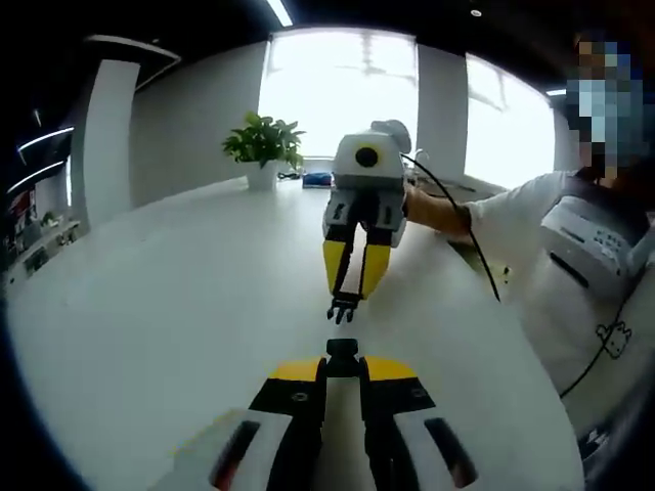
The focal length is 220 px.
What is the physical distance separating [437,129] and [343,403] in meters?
2.518

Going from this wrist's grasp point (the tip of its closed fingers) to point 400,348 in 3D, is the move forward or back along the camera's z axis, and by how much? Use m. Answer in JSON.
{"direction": "forward", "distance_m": 0.028}

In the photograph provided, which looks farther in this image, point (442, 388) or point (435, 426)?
point (442, 388)

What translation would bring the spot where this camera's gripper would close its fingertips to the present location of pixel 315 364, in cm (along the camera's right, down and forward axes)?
(-0.8, 0.2, -2.9)

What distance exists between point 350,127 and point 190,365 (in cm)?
240.5

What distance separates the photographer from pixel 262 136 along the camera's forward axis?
2.611 feet

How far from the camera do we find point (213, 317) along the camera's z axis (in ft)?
0.544

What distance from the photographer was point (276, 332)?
0.529 feet

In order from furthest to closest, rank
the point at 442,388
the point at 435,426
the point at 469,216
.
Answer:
the point at 469,216, the point at 442,388, the point at 435,426

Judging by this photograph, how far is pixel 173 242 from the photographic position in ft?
1.010

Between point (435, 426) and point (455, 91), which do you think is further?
point (455, 91)

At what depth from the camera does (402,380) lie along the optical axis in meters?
0.080

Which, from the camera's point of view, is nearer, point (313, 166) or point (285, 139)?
point (285, 139)

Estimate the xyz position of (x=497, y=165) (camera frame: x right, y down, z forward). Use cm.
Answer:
(191.1, -108.4, 186.1)

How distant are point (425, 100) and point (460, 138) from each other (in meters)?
0.565

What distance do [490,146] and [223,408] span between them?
9.393 feet

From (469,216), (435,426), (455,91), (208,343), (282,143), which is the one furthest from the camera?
(455,91)

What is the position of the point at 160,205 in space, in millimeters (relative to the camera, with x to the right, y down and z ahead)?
(-709, -207, 636)

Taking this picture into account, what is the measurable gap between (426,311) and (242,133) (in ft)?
3.229

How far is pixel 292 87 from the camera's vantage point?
1833 millimetres

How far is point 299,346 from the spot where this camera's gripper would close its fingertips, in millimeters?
40

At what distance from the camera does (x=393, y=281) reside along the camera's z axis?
0.242 m

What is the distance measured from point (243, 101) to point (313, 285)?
103.64 inches

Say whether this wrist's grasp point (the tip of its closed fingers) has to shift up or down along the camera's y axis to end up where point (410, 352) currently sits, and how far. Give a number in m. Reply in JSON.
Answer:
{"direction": "down", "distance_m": 0.023}

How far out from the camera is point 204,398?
0.096 meters

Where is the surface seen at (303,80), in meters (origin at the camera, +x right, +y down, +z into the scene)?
(-0.368, -1.959, 1.790)

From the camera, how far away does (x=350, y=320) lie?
0.177 m
